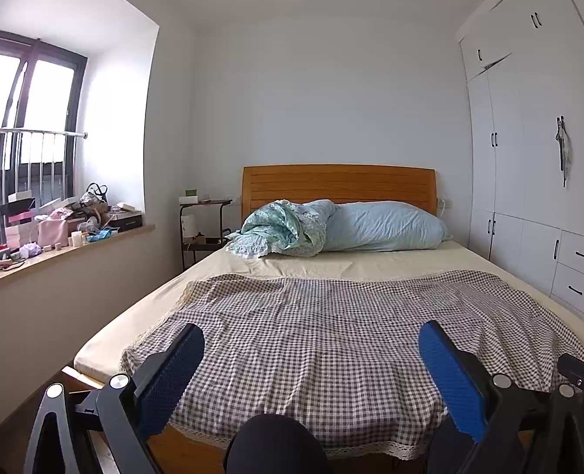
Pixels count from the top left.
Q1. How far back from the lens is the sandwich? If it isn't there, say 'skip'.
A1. skip

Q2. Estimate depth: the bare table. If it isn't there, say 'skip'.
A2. skip

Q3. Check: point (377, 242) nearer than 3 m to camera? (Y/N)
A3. Y.

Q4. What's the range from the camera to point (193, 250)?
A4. About 2.19 m.

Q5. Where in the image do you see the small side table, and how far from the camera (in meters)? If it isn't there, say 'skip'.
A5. (202, 228), 2.20 m

